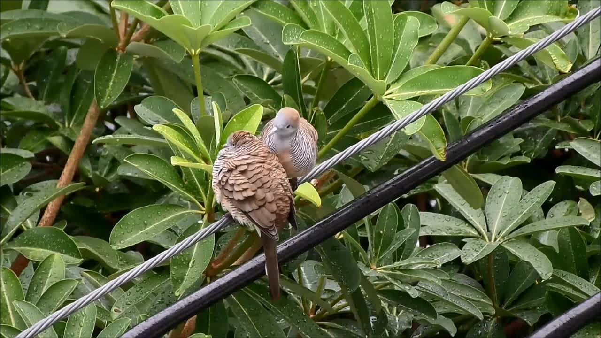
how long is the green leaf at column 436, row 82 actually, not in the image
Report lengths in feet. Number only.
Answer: 0.4
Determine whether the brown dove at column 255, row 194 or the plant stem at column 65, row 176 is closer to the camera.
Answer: brown dove
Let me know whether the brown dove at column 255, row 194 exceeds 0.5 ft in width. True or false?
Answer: false
